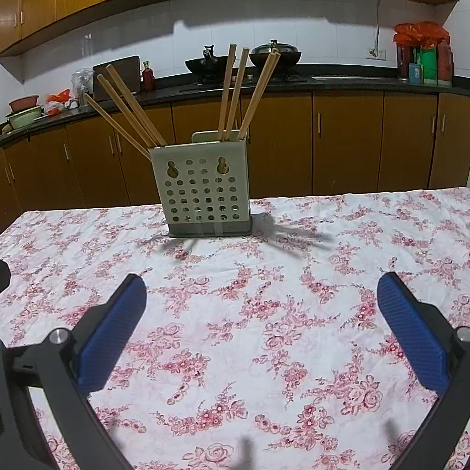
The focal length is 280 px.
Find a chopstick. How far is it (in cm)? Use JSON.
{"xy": [222, 116], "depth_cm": 32.2}
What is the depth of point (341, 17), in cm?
167.4
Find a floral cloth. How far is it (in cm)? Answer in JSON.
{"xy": [263, 359], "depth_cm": 22.8}
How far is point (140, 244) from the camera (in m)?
0.406
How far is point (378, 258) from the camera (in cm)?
34.8
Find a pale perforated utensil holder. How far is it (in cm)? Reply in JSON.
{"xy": [201, 178], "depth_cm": 37.7}
